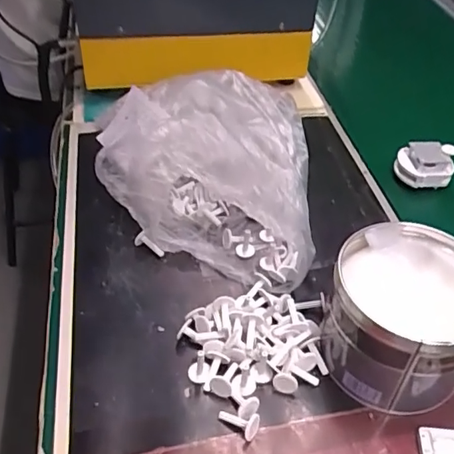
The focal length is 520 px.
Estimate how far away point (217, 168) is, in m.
0.53
